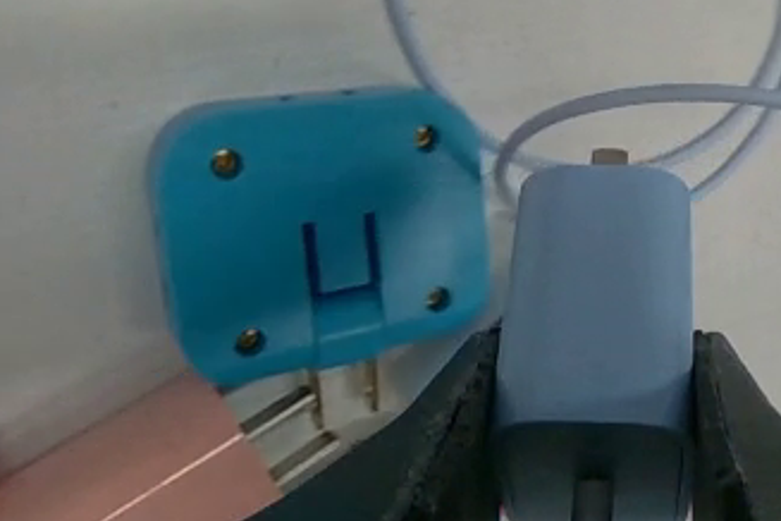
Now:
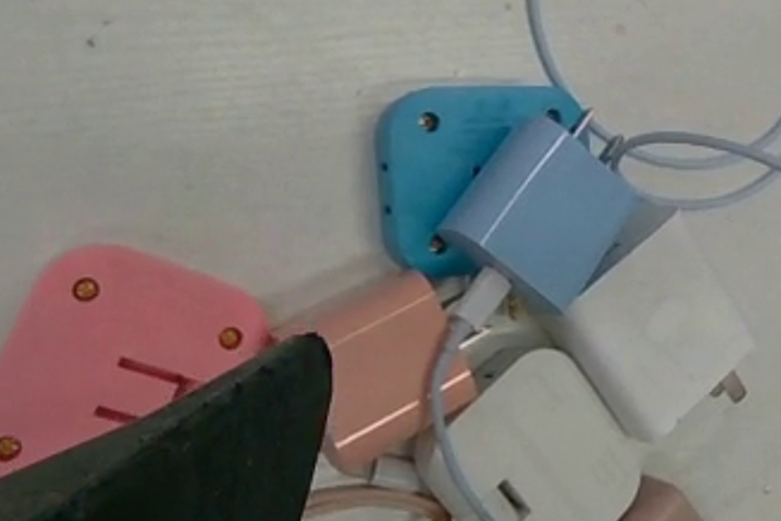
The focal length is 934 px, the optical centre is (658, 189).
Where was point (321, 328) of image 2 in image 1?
[55, 507]
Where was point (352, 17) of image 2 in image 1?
out of view
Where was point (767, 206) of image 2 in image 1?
[726, 208]
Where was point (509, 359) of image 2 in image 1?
hidden
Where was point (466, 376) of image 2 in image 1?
out of view
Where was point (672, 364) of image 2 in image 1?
hidden
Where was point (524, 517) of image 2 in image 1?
out of view
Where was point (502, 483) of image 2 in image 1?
out of view
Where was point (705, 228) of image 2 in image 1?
hidden
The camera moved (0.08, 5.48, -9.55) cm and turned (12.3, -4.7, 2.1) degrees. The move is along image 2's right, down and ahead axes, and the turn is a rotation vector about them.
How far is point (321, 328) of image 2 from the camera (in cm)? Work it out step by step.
In image 1: (55, 507)
Lens distortion: too large to triangulate
Depth ≈ 24.6 cm
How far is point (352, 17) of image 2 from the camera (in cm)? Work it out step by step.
In image 1: out of view, so can't triangulate
Depth ≈ 27.5 cm
